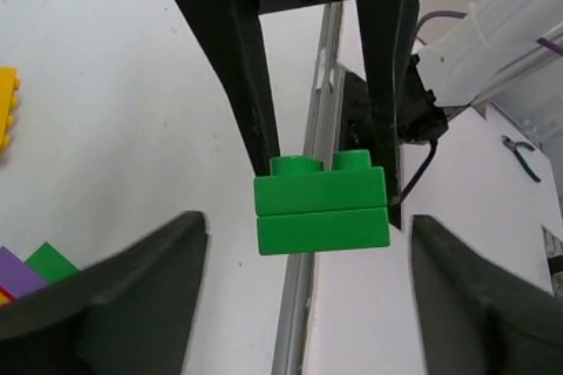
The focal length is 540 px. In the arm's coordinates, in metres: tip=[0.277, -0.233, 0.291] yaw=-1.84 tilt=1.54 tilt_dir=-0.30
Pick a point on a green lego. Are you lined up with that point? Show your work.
Green lego: at (322, 203)
Where the gripper would land if lowered vertically: (305, 225)
Offset right in the image ≈ -0.010 m, ignoring height (the point only appears right of the landing spot because of the viewpoint)
Offset up in the image ≈ -0.006 m, ignoring height (the point only appears above the landing spot because of the viewpoint)
Image right, in the arm's axes = (cos(yaw), sin(yaw)) = (cos(-1.84), sin(-1.84)) = (-0.266, -0.964)
Image up, in the arm's axes = (-sin(yaw), cos(yaw)) = (0.964, -0.266)
Move = offset right × image right + offset up × image up = -0.010 × (-0.266, -0.964) + (-0.006) × (0.964, -0.266) = (-0.003, 0.011) m
Goal = tip + move = (0.277, -0.233) + (-0.003, 0.011) = (0.274, -0.222) m
Distance to move = √((-0.003)² + 0.011²) = 0.011 m
Lined up (within 0.02 m)? 0.011 < 0.02, so yes
